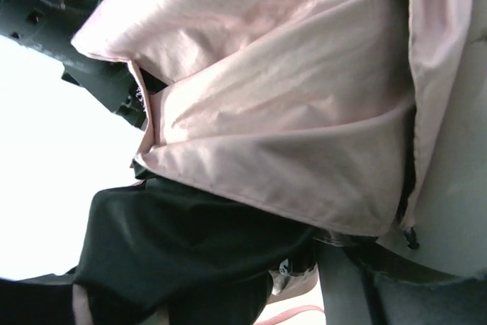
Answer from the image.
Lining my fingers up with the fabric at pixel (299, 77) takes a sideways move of 1.3 centimeters to the right.
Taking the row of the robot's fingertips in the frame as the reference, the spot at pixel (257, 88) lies above it.
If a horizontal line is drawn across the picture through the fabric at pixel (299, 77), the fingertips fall below it.
